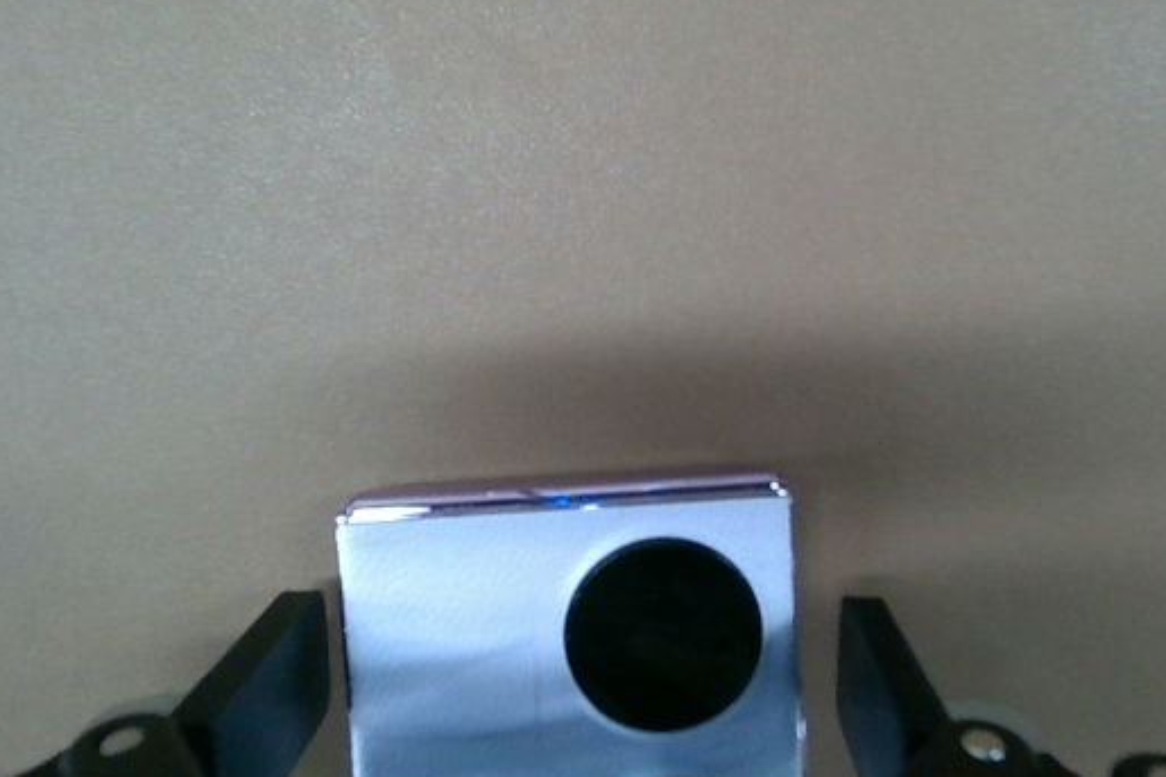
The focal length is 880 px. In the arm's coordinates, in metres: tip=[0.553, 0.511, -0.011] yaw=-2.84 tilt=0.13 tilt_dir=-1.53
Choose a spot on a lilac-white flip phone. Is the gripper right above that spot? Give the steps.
Lilac-white flip phone: pixel (569, 662)
Where the gripper would land: (591, 619)
Error right in the picture: about -0.003 m
Error up in the picture: about 0.000 m
Picture right, in the arm's axes = (cos(yaw), sin(yaw)) = (cos(-2.84), sin(-2.84)) = (-0.955, -0.297)
Picture up, in the arm's axes = (-sin(yaw), cos(yaw)) = (0.297, -0.955)
Move = error right * picture right + error up * picture up = -0.003 * (-0.955, -0.297) + 0.000 * (0.297, -0.955) = (0.003, 0.001) m
Goal = tip + move = (0.553, 0.511) + (0.003, 0.001) = (0.556, 0.512) m
Length of the move = sqrt(0.003^2 + 0.001^2) = 0.003 m
Lined up (within 0.02 m)? 0.003 < 0.02, so yes
